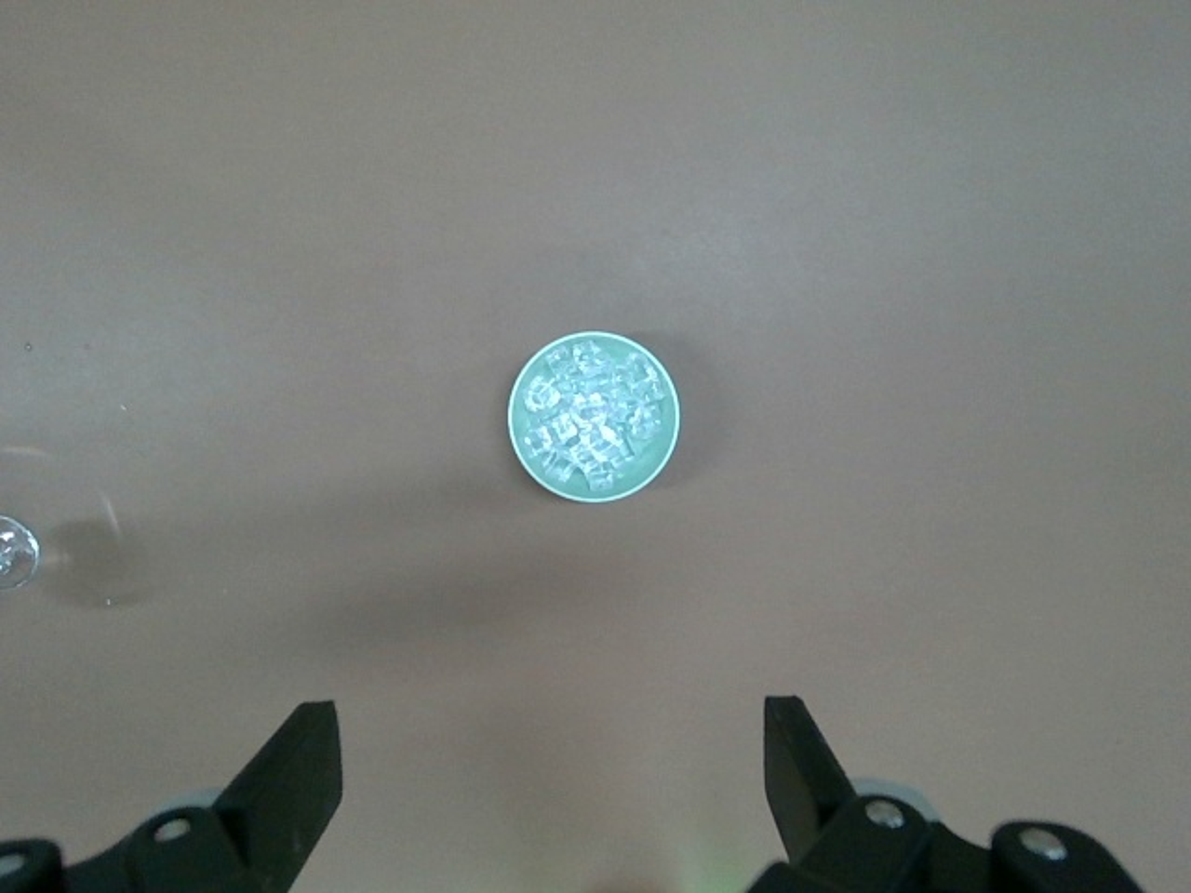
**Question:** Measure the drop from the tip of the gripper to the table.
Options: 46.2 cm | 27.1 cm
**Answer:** 46.2 cm

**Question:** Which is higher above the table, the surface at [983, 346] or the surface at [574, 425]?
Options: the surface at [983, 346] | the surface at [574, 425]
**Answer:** the surface at [574, 425]

